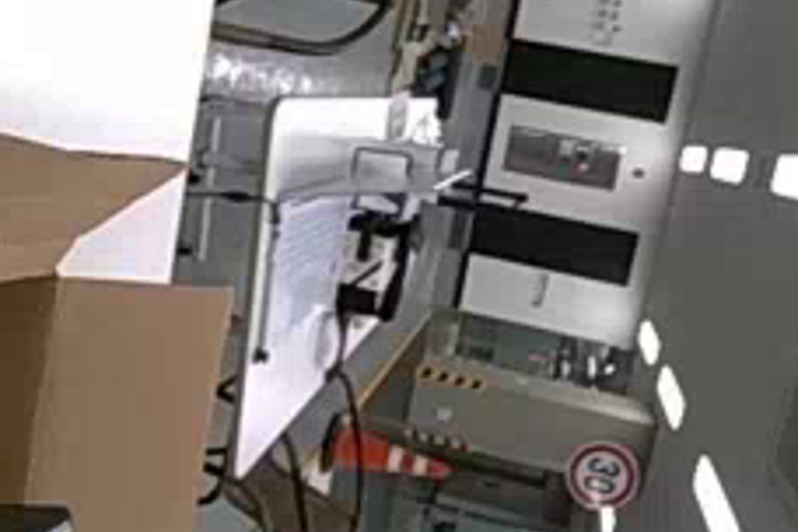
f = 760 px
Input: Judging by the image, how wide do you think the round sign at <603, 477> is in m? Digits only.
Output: 0.45
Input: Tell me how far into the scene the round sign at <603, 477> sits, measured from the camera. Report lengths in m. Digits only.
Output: 4.91
